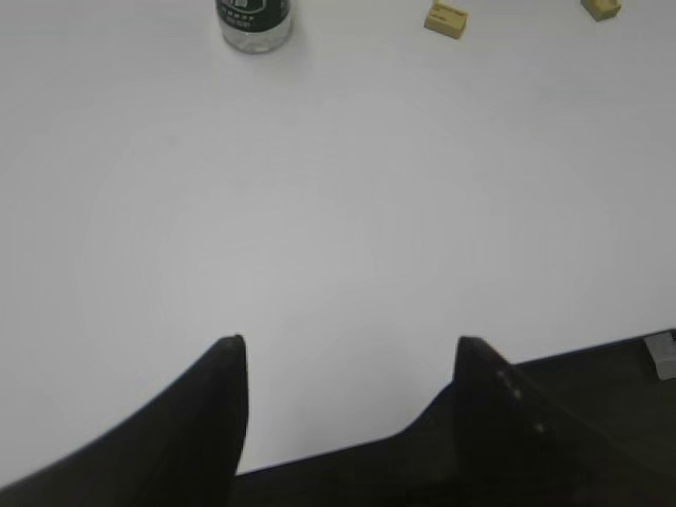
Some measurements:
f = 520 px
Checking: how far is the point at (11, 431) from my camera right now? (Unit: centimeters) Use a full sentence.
Relative to the camera, the point at (11, 431) sits at a depth of 29.3 cm.
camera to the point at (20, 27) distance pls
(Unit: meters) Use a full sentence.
In this image, the depth of the point at (20, 27) is roughly 0.423 m.
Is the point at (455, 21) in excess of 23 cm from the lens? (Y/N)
Y
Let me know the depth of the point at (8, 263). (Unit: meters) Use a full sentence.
In camera coordinates, the point at (8, 263) has a depth of 0.336 m.
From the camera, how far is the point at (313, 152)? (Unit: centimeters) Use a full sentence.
The distance from the camera to the point at (313, 152) is 38.7 cm.
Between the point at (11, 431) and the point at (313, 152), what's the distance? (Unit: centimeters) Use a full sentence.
The real-world distance between the point at (11, 431) and the point at (313, 152) is approximately 25.5 cm.
